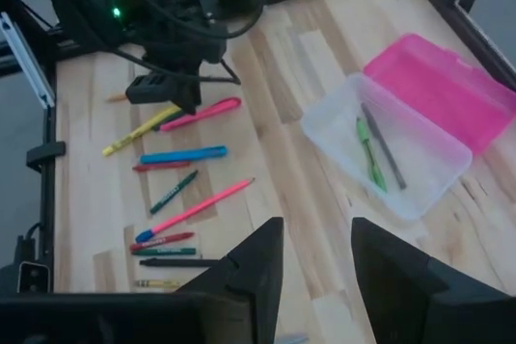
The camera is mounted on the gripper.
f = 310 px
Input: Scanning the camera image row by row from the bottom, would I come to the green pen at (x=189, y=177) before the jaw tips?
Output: No.
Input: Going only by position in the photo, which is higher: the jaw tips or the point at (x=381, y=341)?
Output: The jaw tips are higher in the photo.
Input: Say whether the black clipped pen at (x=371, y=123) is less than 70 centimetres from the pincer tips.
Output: Yes
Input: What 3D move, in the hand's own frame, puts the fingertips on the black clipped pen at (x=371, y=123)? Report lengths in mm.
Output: The gripper should go 119 millimetres to the right, 39 millimetres down and 387 millimetres forward.
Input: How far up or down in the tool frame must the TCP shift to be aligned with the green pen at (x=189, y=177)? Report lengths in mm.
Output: For the arm to point straight at the green pen at (x=189, y=177), its up/down shift in gripper coordinates is 110 millimetres down.
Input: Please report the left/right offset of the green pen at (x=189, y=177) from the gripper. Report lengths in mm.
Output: Should be 157 millimetres to the left.
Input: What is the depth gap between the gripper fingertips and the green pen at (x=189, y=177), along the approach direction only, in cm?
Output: I'd say 33.9 centimetres.
